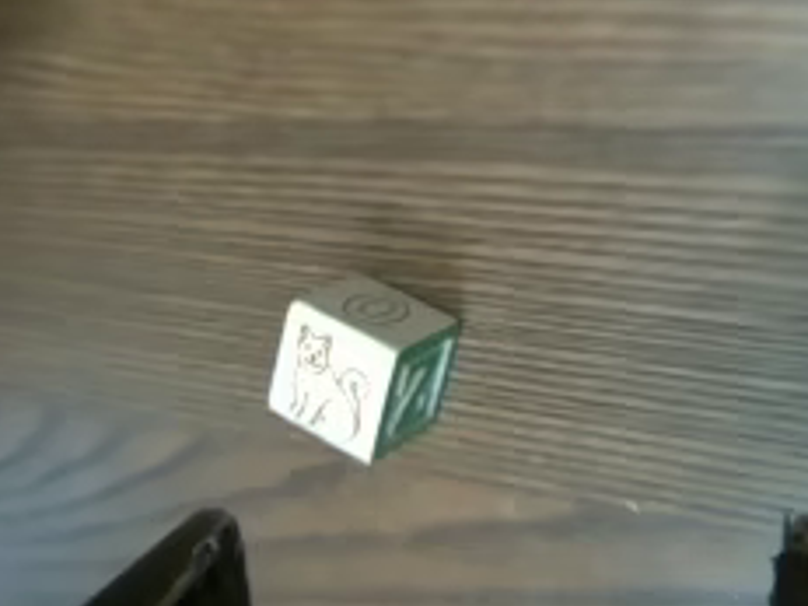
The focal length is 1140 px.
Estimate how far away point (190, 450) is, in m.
0.325
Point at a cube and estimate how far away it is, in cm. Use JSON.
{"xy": [362, 369], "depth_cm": 25.5}
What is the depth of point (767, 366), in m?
0.242
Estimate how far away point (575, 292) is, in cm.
26.1
